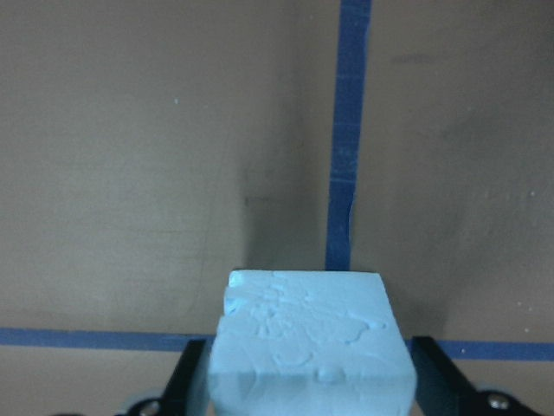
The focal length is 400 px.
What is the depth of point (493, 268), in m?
0.162
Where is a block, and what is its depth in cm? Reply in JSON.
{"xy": [308, 344], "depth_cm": 12.1}
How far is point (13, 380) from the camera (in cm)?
19.2
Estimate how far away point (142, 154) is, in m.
0.151
